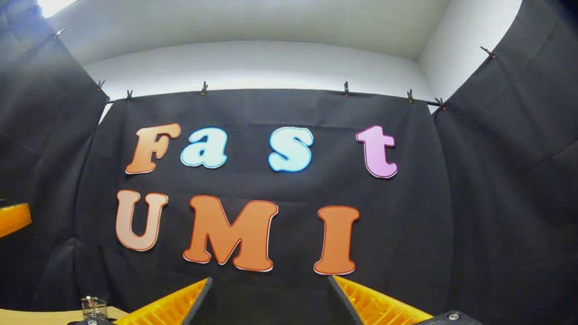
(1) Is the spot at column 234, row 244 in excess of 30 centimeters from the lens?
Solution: Yep.
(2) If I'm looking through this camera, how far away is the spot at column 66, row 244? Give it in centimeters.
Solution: About 67.1 centimeters.
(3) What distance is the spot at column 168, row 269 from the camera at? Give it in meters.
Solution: About 0.691 meters.
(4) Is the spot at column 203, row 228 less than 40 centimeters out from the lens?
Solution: Nope.
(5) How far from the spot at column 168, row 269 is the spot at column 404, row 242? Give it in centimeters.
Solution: About 84.5 centimeters.
